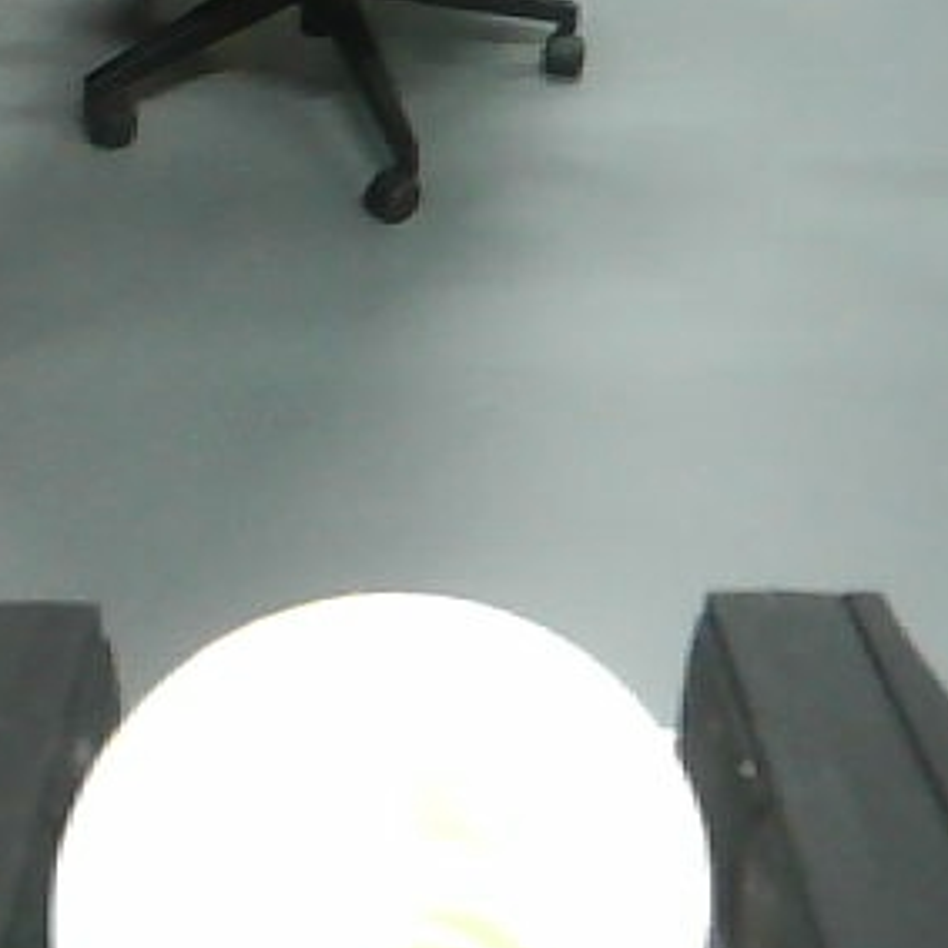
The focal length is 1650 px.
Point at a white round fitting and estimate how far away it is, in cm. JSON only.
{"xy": [386, 825], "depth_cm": 10.6}
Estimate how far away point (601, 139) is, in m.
1.941
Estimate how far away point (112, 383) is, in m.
1.571
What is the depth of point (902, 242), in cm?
184.1
